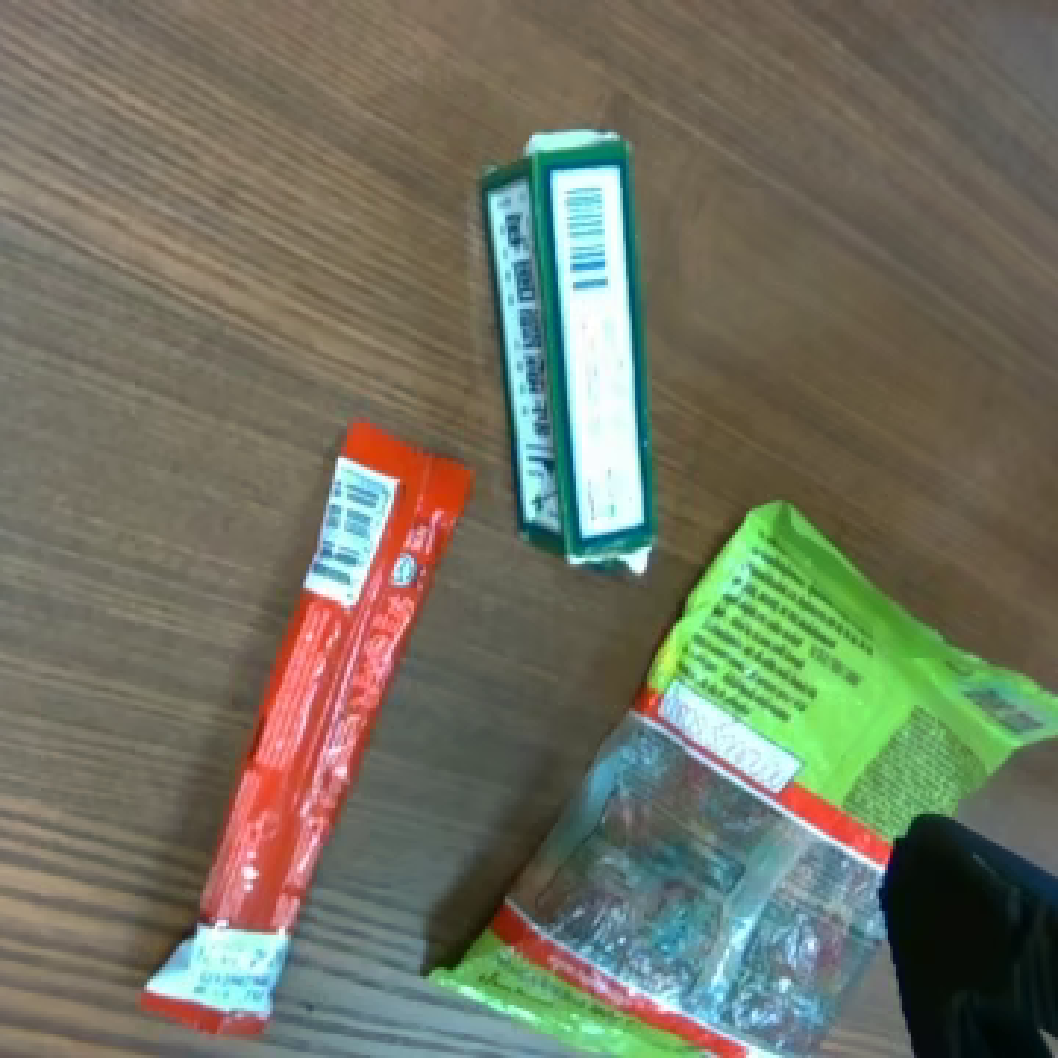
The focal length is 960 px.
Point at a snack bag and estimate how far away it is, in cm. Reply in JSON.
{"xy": [401, 489], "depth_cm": 23.8}
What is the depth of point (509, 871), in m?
0.273
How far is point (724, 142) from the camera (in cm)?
26.2
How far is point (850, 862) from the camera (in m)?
0.288
